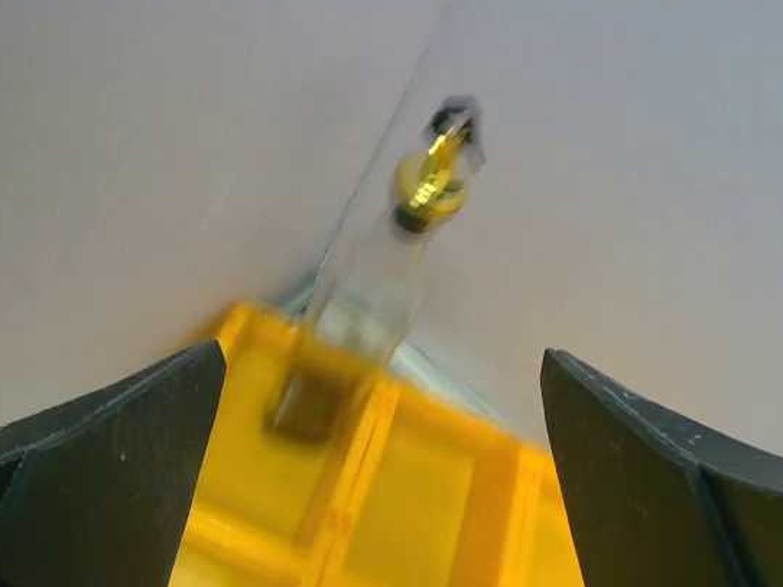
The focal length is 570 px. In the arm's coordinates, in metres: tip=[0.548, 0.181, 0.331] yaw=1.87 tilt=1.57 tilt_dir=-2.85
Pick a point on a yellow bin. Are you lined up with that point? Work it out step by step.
Yellow bin: at (421, 525)
Going straight down, the gripper lands at: (228, 563)
Error right in the image ≈ 0.148 m
Error up in the image ≈ 0.055 m
Image right, in the arm's axes = (cos(yaw), sin(yaw)) = (cos(1.87), sin(1.87)) = (-0.295, 0.956)
Image up, in the arm's axes = (-sin(yaw), cos(yaw)) = (-0.956, -0.295)
Move = error right × image right + error up × image up = 0.148 × (-0.295, 0.956) + 0.055 × (-0.956, -0.295) = (-0.096, 0.125) m
Target = tip + move = (0.548, 0.181) + (-0.096, 0.125) = (0.452, 0.306) m
Length of the move = √((-0.096)² + 0.125²) = 0.158 m
Lined up (within 0.02 m)? 0.158 ≥ 0.02, so no
